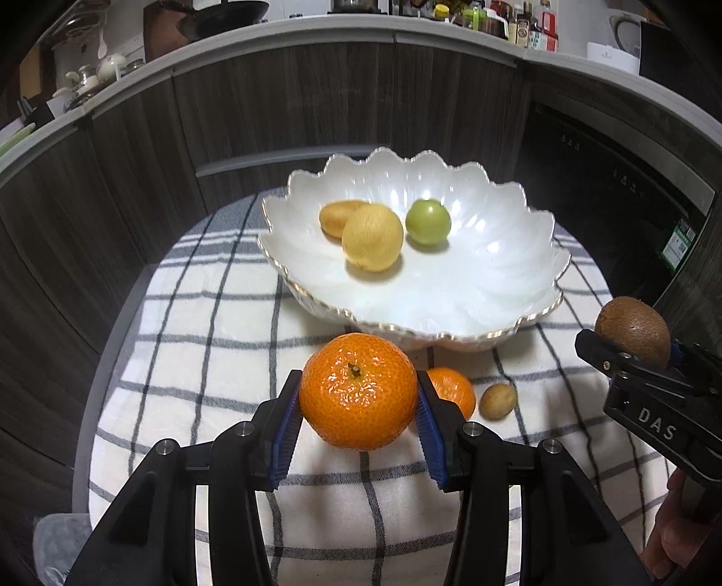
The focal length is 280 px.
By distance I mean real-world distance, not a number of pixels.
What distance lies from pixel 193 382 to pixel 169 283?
0.142 m

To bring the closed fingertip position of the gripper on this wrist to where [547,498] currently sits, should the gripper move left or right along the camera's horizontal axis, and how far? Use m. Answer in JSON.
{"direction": "right", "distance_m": 0.045}

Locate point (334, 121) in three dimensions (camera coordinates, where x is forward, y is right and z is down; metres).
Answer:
(0.616, -0.061, -0.492)

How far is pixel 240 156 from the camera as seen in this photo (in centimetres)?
66.0

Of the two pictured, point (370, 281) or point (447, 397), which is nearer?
point (447, 397)

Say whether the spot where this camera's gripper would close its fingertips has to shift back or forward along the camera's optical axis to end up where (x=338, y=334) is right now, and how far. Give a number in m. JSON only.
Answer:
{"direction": "forward", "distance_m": 0.093}

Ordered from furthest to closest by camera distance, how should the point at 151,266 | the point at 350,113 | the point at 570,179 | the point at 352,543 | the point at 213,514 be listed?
the point at 151,266 > the point at 350,113 > the point at 570,179 > the point at 352,543 > the point at 213,514

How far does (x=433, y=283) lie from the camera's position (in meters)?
0.251

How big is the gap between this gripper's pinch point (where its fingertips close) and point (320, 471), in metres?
0.077

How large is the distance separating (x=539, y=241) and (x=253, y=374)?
0.940 feet

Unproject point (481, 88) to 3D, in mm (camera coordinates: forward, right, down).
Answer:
(531, 340, -601)

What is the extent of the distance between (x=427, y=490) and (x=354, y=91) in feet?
2.570

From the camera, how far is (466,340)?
149mm

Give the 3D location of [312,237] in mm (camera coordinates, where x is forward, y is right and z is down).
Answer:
(274, -46, -70)

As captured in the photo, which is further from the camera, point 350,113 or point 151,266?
point 151,266

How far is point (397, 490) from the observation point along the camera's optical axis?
144 millimetres

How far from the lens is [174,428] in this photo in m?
0.162

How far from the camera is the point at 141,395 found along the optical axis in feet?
0.576

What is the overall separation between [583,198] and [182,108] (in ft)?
3.416

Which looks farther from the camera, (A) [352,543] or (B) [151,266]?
(B) [151,266]

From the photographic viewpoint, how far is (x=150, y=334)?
217 millimetres

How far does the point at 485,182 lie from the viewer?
29.0cm

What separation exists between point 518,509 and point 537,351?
13.7cm

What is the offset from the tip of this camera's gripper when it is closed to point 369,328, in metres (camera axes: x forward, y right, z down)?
(0.020, 0.007, -0.023)

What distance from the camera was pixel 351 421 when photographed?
0.086 m

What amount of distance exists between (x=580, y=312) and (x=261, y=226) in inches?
15.57

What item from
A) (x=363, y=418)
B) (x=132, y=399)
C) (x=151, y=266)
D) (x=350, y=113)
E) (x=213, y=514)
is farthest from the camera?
(x=151, y=266)
